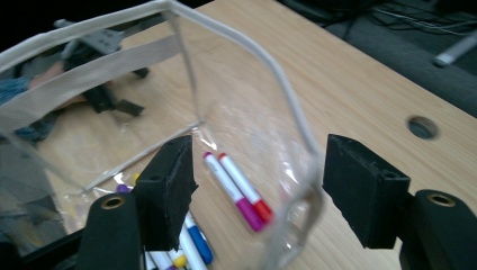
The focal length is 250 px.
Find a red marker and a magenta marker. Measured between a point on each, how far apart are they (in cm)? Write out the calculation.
Red marker: at (262, 209), depth: about 31.3 cm
Magenta marker: at (241, 201), depth: about 32.0 cm
Difference across the image: about 2.9 cm
Depth difference = 32.0 - 31.3 = 0.7 cm
Total distance = sqrt(difference across the image^2 + depth difference^2) = sqrt(2.9^2 + 0.7^2) = 3.0 cm
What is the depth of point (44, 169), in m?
0.37
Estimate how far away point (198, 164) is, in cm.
36.9
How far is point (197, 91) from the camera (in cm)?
45.3
